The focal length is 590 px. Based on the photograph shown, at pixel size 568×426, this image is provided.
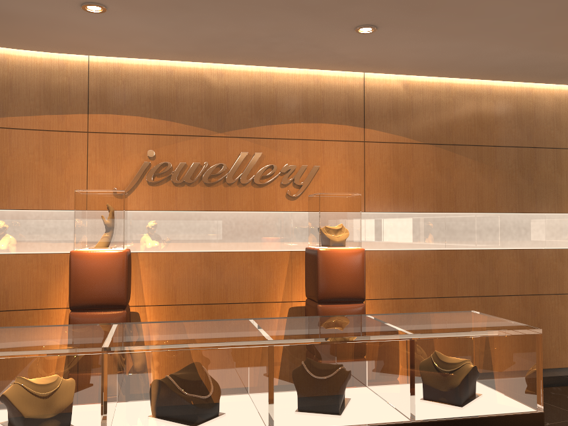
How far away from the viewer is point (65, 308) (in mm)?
5532

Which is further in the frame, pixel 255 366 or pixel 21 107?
pixel 21 107

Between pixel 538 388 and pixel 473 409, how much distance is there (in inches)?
13.0

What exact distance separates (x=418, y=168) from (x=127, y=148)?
9.96 ft

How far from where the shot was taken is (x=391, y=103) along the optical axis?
6258 mm

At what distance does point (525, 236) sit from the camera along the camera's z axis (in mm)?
6552

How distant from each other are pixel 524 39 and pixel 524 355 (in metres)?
3.36

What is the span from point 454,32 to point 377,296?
9.10ft

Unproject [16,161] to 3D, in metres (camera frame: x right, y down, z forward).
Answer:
(-2.46, -0.47, 5.42)

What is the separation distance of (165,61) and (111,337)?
3913mm

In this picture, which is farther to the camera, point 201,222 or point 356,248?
point 201,222

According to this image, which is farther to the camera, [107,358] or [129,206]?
[129,206]

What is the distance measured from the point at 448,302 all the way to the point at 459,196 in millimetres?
1164

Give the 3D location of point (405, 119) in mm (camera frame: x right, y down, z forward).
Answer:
(1315, -1005, 6286)

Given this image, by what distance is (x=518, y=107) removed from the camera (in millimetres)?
6571

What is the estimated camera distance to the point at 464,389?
257cm

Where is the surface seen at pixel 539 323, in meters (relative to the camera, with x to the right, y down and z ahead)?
(2.88, 1.24, 6.56)

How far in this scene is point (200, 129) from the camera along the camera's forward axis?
19.1 ft

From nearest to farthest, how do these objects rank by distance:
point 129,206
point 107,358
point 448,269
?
point 107,358 < point 129,206 < point 448,269

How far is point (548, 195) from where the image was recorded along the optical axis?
662cm

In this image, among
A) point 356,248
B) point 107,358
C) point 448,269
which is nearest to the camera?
point 107,358

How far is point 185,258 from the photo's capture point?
227 inches

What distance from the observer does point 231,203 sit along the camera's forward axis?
19.3 ft
